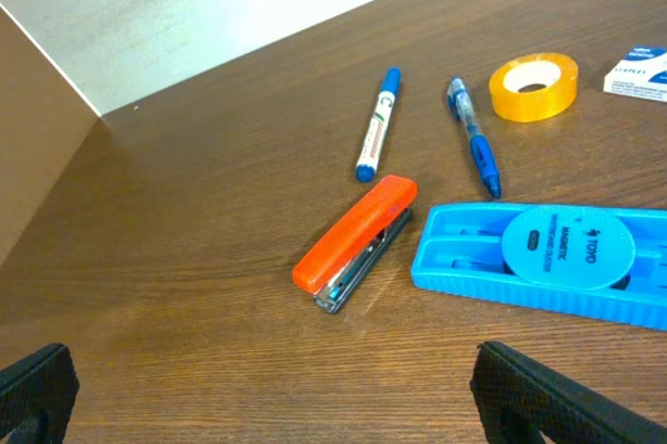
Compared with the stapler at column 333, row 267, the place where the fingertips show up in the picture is lower.
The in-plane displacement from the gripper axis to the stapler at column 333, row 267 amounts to 1.3 inches to the right and 2.4 inches down.
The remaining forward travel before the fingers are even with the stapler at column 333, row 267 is 5.3 inches.
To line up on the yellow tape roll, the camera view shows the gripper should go up.
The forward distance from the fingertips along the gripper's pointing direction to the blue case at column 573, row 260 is 3.7 inches.
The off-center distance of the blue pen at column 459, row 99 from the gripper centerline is 5.6 inches to the right.
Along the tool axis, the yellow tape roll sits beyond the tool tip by 8.7 inches.
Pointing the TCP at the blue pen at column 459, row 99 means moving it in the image up.
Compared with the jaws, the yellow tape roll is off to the right.
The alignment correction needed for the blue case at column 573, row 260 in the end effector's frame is 5.5 inches to the right and 1.2 inches down.
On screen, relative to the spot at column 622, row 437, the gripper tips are higher.
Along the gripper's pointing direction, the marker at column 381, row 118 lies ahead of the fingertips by 10.9 inches.
